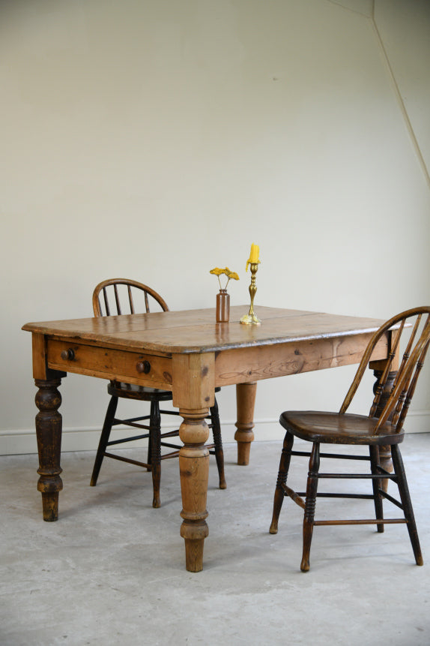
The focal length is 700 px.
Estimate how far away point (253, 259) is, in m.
2.848
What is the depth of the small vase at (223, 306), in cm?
290.6
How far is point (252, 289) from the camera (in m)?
2.895
